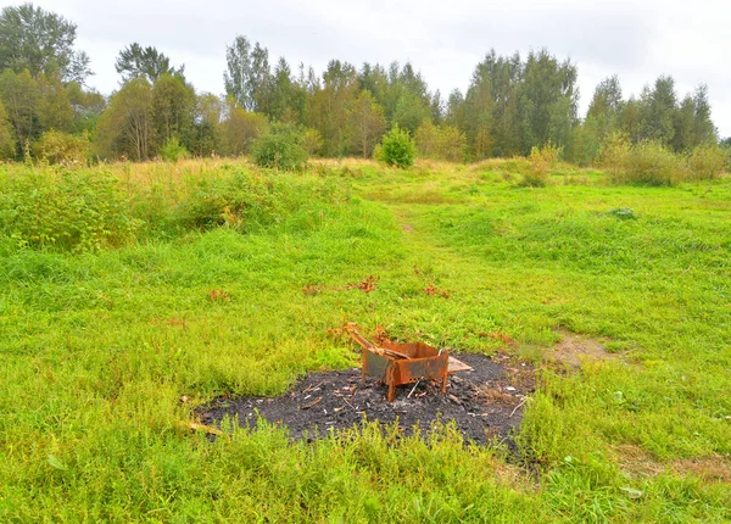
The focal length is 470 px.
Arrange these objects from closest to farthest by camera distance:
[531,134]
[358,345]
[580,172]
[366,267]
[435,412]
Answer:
[435,412], [358,345], [366,267], [580,172], [531,134]

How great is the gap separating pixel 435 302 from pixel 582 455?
10.8 ft

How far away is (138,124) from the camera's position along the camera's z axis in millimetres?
27125

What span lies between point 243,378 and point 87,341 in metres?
1.78

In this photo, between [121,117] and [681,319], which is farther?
[121,117]

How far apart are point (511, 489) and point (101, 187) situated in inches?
305

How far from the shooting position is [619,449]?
314 cm

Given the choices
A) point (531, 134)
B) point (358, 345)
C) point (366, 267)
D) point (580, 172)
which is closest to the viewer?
point (358, 345)

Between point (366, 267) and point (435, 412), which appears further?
point (366, 267)

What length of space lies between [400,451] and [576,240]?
7.17 m

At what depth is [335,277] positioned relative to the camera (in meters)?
7.10

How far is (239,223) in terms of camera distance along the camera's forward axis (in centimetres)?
897

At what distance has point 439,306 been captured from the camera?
19.7ft

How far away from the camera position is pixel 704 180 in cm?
1930

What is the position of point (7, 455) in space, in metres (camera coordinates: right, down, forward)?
(-2.12, 1.15, 2.79)

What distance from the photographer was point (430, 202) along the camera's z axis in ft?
52.6

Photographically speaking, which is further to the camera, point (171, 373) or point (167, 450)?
point (171, 373)

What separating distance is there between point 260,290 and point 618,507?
4.78 metres

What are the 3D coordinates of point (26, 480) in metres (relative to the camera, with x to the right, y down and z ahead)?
(-1.87, 1.20, 2.58)

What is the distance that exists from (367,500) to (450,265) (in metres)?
5.98

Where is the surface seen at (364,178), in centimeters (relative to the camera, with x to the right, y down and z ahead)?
(-3, -390, 2192)

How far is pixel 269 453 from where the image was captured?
275cm

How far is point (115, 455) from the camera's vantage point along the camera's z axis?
2748mm
